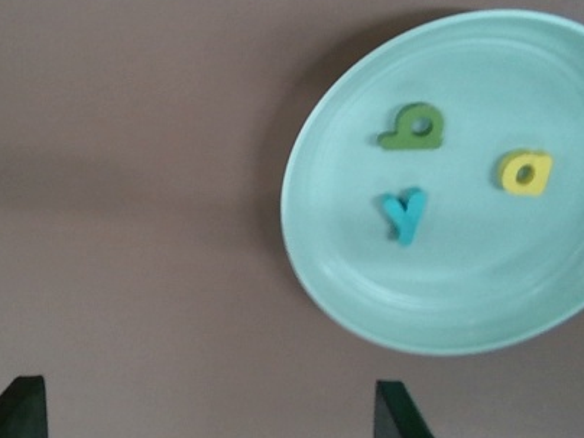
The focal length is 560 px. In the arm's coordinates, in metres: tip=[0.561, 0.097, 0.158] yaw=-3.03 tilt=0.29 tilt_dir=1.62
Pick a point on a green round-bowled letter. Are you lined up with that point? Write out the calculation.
Green round-bowled letter: at (411, 126)
Going straight down, the gripper lands at: (234, 179)
Error right in the picture ≈ 0.093 m
Error up in the picture ≈ 0.034 m
Picture right, in the arm's axes = (cos(yaw), sin(yaw)) = (cos(-3.03), sin(-3.03)) = (-0.994, -0.111)
Picture up, in the arm's axes = (-sin(yaw), cos(yaw)) = (0.111, -0.994)
Move = error right · picture right + error up · picture up = 0.093 · (-0.994, -0.111) + 0.034 · (0.111, -0.994) = (-0.089, -0.044) m
Target = tip + move = (0.561, 0.097) + (-0.089, -0.044) = (0.472, 0.053) m
Length of the move = √((-0.089)² + (-0.044)²) = 0.099 m
Lined up (within 0.02 m)? 0.099 ≥ 0.02, so no
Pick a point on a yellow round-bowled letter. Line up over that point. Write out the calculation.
Yellow round-bowled letter: at (524, 172)
Going straight down, the gripper lands at: (234, 179)
Error right in the picture ≈ 0.159 m
Error up in the picture ≈ 0.006 m
Picture right, in the arm's axes = (cos(yaw), sin(yaw)) = (cos(-3.03), sin(-3.03)) = (-0.994, -0.111)
Picture up, in the arm's axes = (-sin(yaw), cos(yaw)) = (0.111, -0.994)
Move = error right · picture right + error up · picture up = 0.159 · (-0.994, -0.111) + 0.006 · (0.111, -0.994) = (-0.157, -0.024) m
Target = tip + move = (0.561, 0.097) + (-0.157, -0.024) = (0.404, 0.073) m
Length of the move = √((-0.157)² + (-0.024)²) = 0.159 m
Already lined up (within 0.02 m)? 0.159 ≥ 0.02, so no
